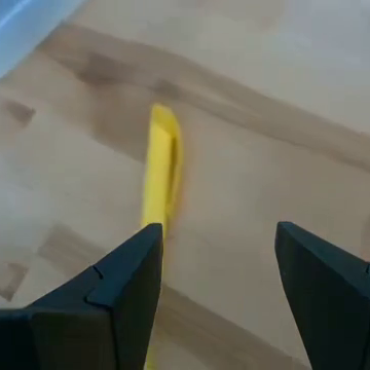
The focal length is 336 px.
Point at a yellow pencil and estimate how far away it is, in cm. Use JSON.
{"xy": [160, 169], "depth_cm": 15.3}
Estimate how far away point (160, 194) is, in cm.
15.0
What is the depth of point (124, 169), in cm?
16.5
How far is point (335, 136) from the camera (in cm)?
15.3
